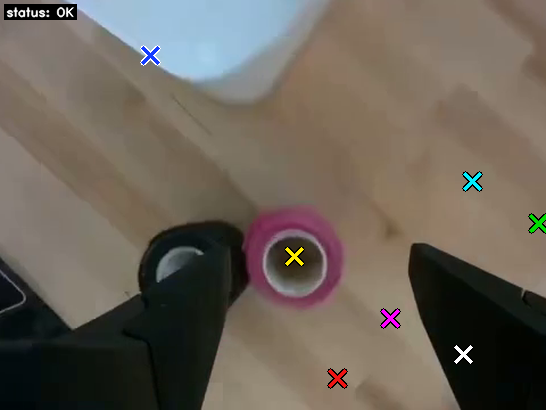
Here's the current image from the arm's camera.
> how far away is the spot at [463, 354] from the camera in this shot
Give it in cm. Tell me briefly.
Looks like 7.7 cm.
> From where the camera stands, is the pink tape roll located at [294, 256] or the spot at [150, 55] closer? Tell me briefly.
Going with the spot at [150, 55].
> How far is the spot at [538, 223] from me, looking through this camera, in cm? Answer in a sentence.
I'd estimate 20.6 cm.
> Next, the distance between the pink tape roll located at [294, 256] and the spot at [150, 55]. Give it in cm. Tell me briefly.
Just about 12.9 cm.
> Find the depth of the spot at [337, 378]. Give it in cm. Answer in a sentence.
It's 22.6 cm away.
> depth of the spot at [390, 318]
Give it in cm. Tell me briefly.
Roughly 22.0 cm.
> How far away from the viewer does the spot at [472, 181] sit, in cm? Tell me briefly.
Estimated at 21.1 cm.
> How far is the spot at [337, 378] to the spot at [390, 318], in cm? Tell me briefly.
Close to 5.0 cm.
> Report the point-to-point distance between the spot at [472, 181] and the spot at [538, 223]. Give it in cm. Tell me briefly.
About 4.6 cm, straight-line.
